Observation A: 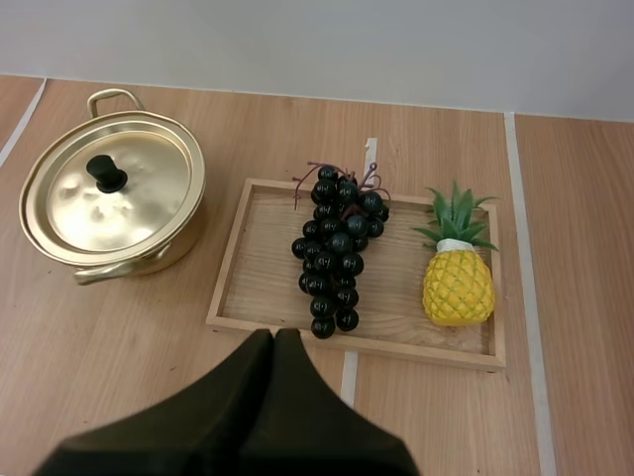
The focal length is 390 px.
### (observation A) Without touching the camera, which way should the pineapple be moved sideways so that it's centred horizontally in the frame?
left

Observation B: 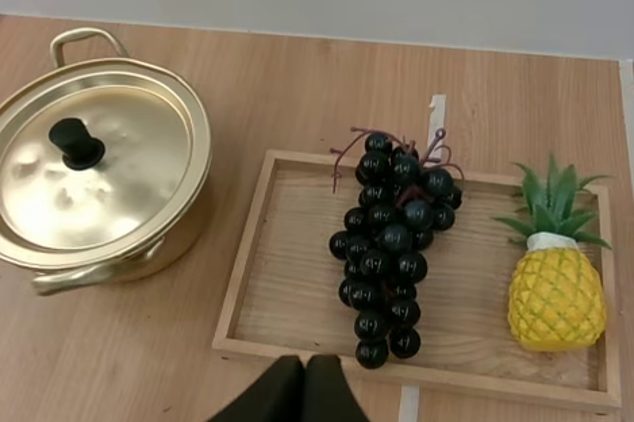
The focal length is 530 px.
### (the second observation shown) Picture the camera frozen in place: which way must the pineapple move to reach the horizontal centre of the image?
left

